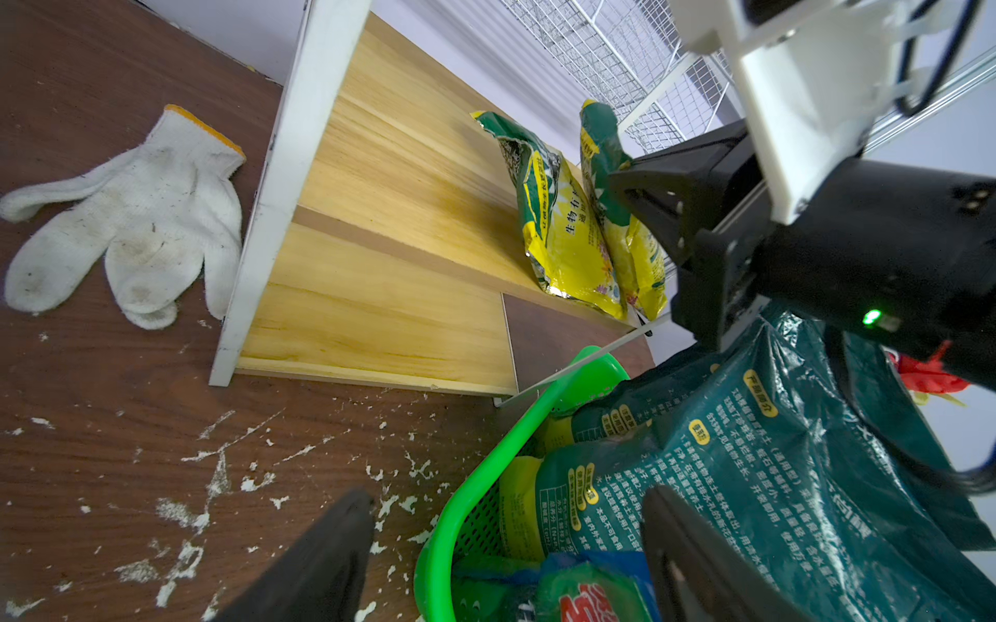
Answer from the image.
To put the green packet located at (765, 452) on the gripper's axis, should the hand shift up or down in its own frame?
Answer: The gripper should go down.
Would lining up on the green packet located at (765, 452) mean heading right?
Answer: yes
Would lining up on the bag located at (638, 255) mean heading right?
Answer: yes
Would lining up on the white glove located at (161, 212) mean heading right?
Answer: no
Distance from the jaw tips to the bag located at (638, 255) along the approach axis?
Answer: That'd be 18.2 cm.
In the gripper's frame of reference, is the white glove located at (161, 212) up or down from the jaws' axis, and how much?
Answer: It's 2.6 cm up in the gripper's frame.
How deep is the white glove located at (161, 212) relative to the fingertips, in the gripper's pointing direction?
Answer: That'd be 21.7 cm.
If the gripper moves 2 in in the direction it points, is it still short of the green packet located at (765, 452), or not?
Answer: yes
